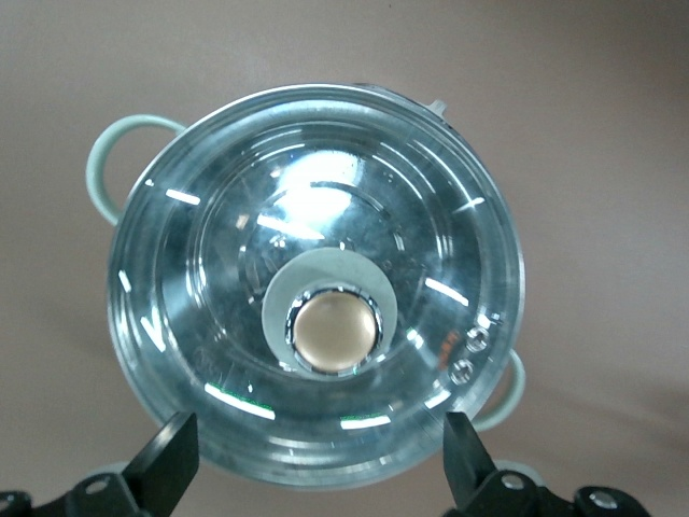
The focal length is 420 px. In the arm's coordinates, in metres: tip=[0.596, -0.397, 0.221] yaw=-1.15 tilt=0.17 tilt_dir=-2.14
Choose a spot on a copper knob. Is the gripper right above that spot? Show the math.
Copper knob: pixel (333, 331)
Where the gripper would land: (319, 380)
Error right in the picture ≈ 0.007 m
Error up in the picture ≈ 0.024 m
Picture right, in the arm's axes = (cos(yaw), sin(yaw)) = (cos(-1.15), sin(-1.15)) = (0.408, -0.913)
Picture up, in the arm's axes = (-sin(yaw), cos(yaw)) = (0.913, 0.408)
Move = error right × picture right + error up × picture up = 0.007 × (0.408, -0.913) + 0.024 × (0.913, 0.408) = (0.025, 0.003) m
New position = tip + move = (0.596, -0.397) + (0.025, 0.003) = (0.621, -0.394) m
Distance to move = √(0.025² + 0.003²) = 0.025 m
Lined up (within 0.02 m)? 0.025 ≥ 0.02, so no
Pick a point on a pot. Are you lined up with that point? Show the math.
Pot: pixel (315, 291)
Where the gripper would land: (319, 380)
Error right in the picture ≈ 0.000 m
Error up in the picture ≈ 0.042 m
Picture right, in the arm's axes = (cos(yaw), sin(yaw)) = (cos(-1.15), sin(-1.15)) = (0.408, -0.913)
Picture up, in the arm's axes = (-sin(yaw), cos(yaw)) = (0.913, 0.408)
Move = error right × picture right + error up × picture up = 0.000 × (0.408, -0.913) + 0.042 × (0.913, 0.408) = (0.038, 0.017) m
New position = tip + move = (0.596, -0.397) + (0.038, 0.017) = (0.634, -0.380) m
Distance to move = √(0.038² + 0.017²) = 0.042 m
Lined up (within 0.02 m)? 0.042 ≥ 0.02, so no
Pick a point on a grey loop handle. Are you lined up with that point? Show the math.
Grey loop handle: pixel (98, 157)
Where the gripper would land: (319, 380)
Error right in the picture ≈ -0.120 m
Error up in the picture ≈ 0.105 m
Picture right, in the arm's axes = (cos(yaw), sin(yaw)) = (cos(-1.15), sin(-1.15)) = (0.408, -0.913)
Picture up, in the arm's axes = (-sin(yaw), cos(yaw)) = (0.913, 0.408)
Move = error right × picture right + error up × picture up = -0.120 × (0.408, -0.913) + 0.105 × (0.913, 0.408) = (0.047, 0.152) m
New position = tip + move = (0.596, -0.397) + (0.047, 0.152) = (0.643, -0.245) m
Distance to move = √(0.047² + 0.152²) = 0.159 m
Lined up (within 0.02 m)? 0.159 ≥ 0.02, so no
